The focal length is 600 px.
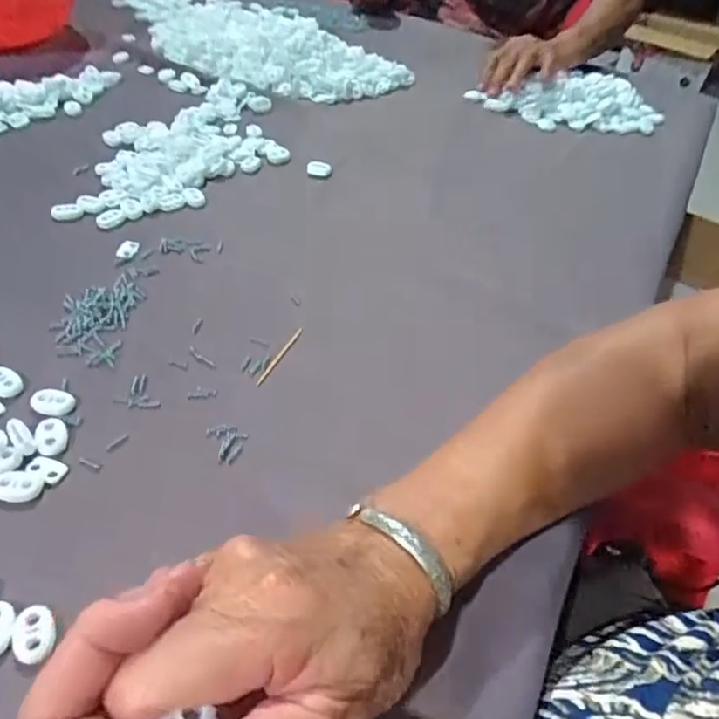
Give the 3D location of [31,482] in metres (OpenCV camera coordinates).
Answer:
(-0.158, 0.060, 0.291)

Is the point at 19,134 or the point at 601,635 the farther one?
the point at 19,134

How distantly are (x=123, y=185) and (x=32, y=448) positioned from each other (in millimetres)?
262

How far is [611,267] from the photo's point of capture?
1.990ft

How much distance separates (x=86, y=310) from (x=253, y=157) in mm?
237

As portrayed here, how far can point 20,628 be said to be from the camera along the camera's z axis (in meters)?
0.243

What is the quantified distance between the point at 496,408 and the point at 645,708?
0.137m

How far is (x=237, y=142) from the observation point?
55.7 centimetres

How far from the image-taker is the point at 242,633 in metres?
0.165

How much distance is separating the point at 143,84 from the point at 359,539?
591 millimetres

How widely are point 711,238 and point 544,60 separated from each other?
20.46 inches

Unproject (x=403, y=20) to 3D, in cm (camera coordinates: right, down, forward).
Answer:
(6.9, -53.4, 94.6)

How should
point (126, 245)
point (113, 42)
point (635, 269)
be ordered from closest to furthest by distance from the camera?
point (126, 245), point (635, 269), point (113, 42)

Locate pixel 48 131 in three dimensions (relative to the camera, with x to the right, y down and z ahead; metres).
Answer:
(-0.294, -0.216, 0.568)

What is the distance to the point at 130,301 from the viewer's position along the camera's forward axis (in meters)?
0.395

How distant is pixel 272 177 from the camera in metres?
0.542

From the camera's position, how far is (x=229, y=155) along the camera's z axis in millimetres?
543

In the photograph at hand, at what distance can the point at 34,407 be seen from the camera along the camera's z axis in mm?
324

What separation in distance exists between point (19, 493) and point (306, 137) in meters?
0.442

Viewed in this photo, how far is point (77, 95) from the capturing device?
59.5 centimetres

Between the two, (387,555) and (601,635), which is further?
(601,635)

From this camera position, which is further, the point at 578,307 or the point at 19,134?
the point at 578,307

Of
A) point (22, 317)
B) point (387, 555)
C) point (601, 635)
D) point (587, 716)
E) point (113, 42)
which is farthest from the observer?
point (113, 42)
